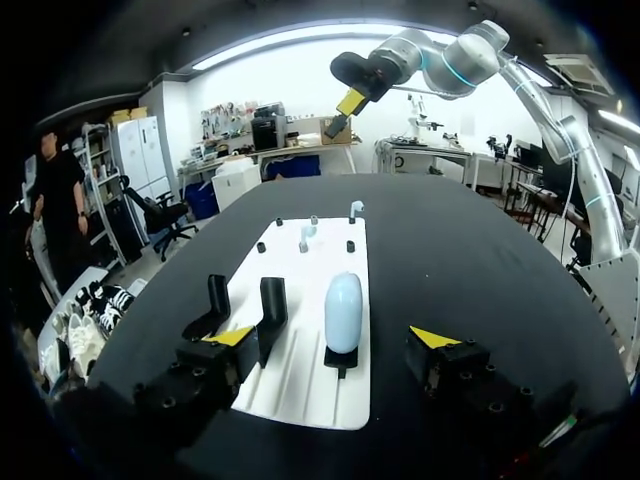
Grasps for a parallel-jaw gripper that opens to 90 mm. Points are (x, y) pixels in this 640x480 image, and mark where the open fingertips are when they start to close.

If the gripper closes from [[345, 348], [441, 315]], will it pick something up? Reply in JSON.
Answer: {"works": false, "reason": "finger_hits_object"}

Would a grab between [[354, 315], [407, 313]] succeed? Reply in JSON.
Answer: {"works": false, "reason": "finger_hits_object"}

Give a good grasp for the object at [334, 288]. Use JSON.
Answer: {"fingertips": [[312, 324], [377, 328]]}

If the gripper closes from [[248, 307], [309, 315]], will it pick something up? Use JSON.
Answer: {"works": true}

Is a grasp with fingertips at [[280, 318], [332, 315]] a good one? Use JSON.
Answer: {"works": false, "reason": "finger_hits_object"}

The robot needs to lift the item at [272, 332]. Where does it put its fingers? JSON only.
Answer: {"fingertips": [[251, 318], [299, 320]]}

